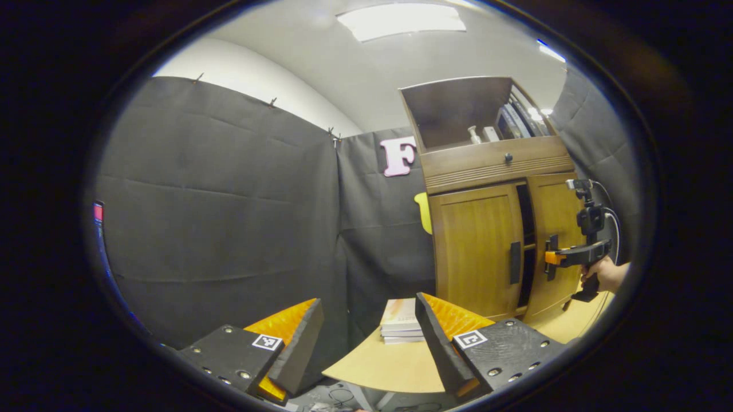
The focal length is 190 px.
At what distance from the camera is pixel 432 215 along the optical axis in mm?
563

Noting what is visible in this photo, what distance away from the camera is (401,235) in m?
1.171

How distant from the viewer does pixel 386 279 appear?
1147mm

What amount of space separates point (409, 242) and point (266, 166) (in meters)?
0.996

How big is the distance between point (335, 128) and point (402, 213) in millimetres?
1157

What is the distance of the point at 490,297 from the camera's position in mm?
432

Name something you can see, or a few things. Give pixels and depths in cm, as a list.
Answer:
- cabinet (492, 229): 46.7 cm

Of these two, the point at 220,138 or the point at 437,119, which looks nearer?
the point at 220,138

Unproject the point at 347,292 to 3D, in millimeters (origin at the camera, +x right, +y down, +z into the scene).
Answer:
(-126, 664, 1153)

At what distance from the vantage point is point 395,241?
1.173 m

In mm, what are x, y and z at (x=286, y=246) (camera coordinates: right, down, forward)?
(-394, 216, 826)

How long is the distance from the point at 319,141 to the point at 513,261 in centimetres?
143.6

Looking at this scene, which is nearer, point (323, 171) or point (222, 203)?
point (222, 203)

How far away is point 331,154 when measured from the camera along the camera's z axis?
4.586 feet

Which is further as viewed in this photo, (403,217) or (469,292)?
(403,217)

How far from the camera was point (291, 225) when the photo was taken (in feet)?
2.935

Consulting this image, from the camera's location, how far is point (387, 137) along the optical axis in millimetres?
1413

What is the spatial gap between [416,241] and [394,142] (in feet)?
2.880
